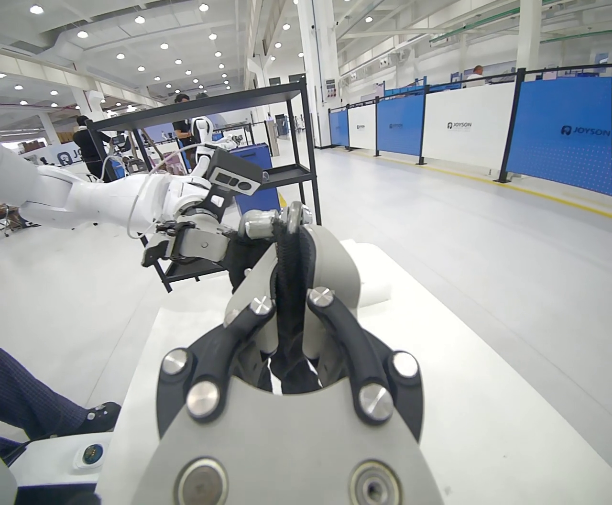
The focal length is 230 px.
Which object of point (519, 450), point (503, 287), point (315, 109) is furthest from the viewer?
point (315, 109)

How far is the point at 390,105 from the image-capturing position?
362.0cm

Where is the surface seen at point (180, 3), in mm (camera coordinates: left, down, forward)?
(2014, -4245, 3593)

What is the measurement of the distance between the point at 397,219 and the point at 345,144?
11.397 ft

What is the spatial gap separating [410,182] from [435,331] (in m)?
2.938

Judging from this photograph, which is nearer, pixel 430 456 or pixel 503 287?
pixel 430 456

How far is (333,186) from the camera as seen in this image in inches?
127.07

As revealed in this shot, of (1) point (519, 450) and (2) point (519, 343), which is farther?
(2) point (519, 343)

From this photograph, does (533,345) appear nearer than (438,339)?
No

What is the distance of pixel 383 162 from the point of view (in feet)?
13.241

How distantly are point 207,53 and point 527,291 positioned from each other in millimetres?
7016

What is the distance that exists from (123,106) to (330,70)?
480.2 centimetres

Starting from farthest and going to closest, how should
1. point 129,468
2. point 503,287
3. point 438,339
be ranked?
point 503,287
point 438,339
point 129,468

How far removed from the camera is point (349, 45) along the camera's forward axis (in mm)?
4918

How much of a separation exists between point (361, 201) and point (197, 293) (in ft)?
7.537

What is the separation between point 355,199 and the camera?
2652 mm

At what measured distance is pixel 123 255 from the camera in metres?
2.295

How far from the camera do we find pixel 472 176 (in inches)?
108.36

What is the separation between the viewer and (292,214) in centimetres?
11.1

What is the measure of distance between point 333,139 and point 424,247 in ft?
13.951

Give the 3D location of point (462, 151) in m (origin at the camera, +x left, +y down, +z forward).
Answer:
(-2.126, -1.229, 2.789)

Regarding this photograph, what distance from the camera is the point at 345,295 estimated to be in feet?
0.290

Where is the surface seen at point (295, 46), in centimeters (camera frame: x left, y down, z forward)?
(2.4, -460.2, 497.6)
